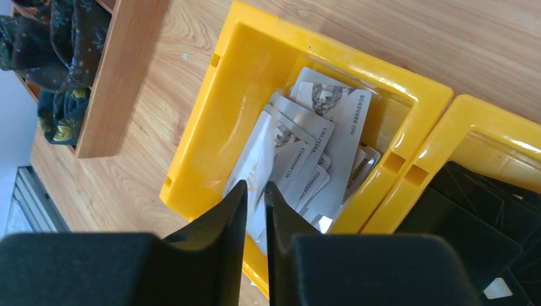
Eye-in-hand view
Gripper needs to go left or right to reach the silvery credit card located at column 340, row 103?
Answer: right
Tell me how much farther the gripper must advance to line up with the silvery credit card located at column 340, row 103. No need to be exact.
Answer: 0.06 m
